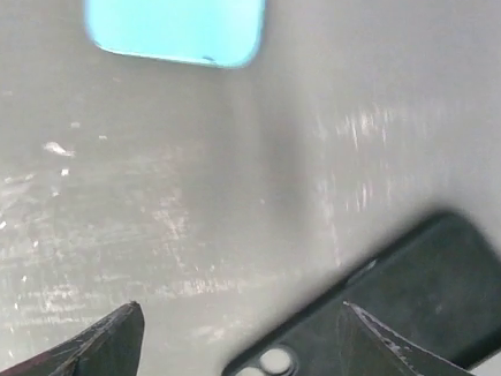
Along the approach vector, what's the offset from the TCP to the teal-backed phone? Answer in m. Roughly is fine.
0.11
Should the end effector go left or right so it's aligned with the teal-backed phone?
left
